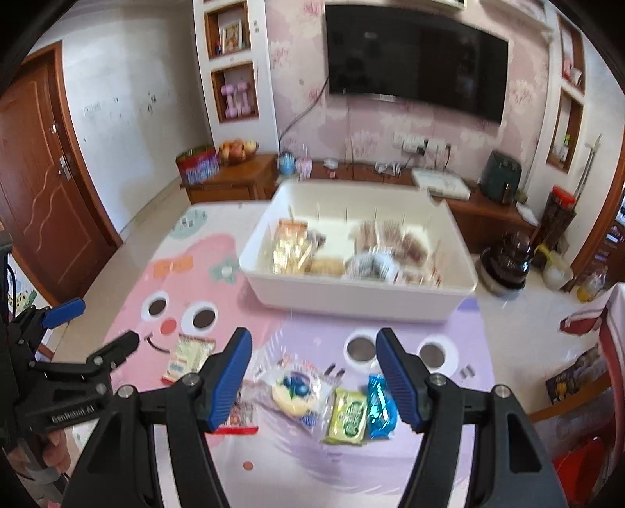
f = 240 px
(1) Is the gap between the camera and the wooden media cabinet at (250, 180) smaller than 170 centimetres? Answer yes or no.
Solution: Yes.
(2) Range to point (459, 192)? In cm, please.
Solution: I'd estimate 111.1 centimetres.
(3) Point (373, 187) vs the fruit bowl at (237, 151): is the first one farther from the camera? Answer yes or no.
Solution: No.
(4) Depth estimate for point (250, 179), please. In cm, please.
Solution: Somewhere near 112.0 centimetres.
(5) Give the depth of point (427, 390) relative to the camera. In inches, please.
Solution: It's 2.7 inches away.
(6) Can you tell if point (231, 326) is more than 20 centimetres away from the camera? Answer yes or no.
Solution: Yes.
